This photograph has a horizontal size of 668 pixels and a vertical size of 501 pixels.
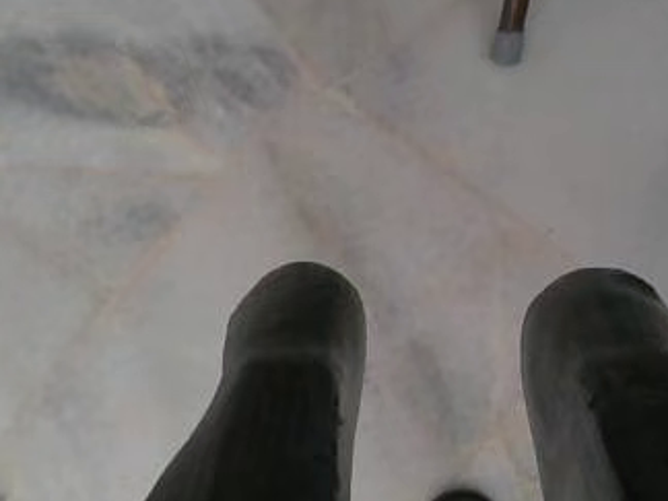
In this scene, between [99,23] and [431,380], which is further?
[99,23]

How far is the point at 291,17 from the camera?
0.687 meters

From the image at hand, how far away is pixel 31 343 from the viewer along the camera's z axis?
67.1cm

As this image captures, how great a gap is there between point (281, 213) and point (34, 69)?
241mm

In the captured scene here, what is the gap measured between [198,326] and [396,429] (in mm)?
172

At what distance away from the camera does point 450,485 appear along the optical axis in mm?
620

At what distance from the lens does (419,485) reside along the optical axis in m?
0.623

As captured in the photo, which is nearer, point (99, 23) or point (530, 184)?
point (530, 184)

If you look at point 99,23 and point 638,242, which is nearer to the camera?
point 638,242

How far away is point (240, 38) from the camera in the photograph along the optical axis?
2.261 feet

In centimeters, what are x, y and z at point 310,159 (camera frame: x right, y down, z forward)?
(-1.9, -7.1, 66.7)

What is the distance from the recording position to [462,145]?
25.81 inches

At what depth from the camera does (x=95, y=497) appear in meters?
0.648

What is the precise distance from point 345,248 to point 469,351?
0.124 metres

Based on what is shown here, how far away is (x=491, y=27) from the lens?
66.6 cm

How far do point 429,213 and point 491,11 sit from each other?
6.73 inches

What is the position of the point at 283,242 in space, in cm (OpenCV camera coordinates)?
(-3.9, -0.6, 65.9)

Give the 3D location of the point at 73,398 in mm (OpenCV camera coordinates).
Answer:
(-202, 116, 661)

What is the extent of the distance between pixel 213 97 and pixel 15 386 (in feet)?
0.902

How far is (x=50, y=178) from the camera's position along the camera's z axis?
0.690m

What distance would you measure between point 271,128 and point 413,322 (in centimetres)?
19.0
